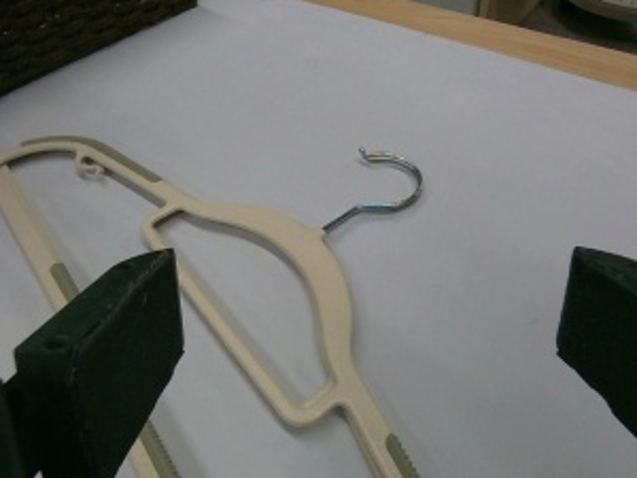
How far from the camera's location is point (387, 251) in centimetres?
24.4

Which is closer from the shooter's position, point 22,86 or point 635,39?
point 22,86

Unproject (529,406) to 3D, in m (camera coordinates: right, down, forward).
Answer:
(0.086, 0.068, 0.185)

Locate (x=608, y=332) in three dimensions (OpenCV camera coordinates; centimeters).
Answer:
(5.4, 1.7, 8.4)

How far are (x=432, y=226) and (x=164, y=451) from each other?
0.169m

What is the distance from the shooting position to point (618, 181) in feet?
0.867

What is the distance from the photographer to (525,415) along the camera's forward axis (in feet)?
0.599

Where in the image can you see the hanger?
[304, 251]

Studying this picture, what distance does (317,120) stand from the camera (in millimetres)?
328

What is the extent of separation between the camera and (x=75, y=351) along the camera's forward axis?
6.2 cm

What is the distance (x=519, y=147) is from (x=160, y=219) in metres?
0.226

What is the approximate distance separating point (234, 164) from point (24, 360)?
9.82 inches

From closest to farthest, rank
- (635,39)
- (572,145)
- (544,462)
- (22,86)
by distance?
(544,462)
(572,145)
(22,86)
(635,39)

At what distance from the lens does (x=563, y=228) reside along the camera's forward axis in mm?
245

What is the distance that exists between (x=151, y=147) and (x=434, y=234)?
20.1 centimetres

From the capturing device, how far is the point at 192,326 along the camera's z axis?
0.224 meters

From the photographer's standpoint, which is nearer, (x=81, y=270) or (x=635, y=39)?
(x=81, y=270)

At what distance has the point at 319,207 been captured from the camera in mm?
271
